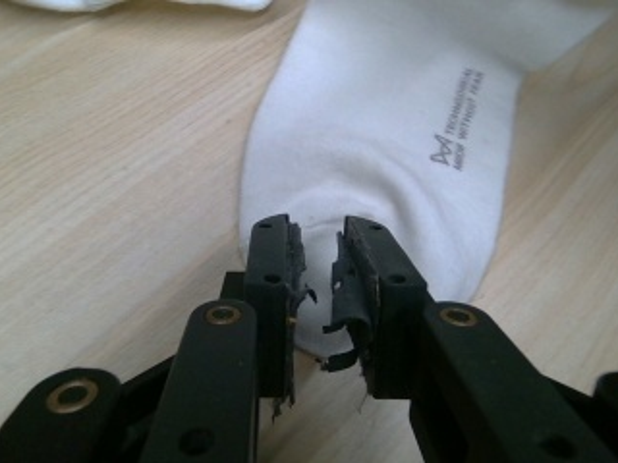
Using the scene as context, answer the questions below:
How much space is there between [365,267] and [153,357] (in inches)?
2.26

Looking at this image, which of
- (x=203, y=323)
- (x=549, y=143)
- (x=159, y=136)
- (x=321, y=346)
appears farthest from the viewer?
(x=549, y=143)

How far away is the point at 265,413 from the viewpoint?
9.9 cm

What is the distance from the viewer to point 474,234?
0.415 feet

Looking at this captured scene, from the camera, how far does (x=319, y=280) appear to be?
3.80 inches

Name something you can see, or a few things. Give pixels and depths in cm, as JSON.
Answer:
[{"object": "small grey logo", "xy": [456, 145], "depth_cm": 13.7}]

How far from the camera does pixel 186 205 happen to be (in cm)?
11.6

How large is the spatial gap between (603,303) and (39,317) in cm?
15.6

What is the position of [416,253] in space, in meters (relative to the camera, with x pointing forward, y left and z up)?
(0.105, -0.026, -0.005)

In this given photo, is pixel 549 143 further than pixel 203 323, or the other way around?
pixel 549 143

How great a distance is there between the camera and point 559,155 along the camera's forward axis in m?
0.15

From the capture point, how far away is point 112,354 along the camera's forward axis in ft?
0.32

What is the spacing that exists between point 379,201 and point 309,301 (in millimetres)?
33

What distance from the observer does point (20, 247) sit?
0.10 meters

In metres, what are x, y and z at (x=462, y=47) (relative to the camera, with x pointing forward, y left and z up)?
(0.155, -0.056, 0.067)

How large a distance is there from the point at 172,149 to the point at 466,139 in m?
0.09

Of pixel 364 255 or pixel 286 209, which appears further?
pixel 286 209

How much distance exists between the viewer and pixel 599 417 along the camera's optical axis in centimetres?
5.9
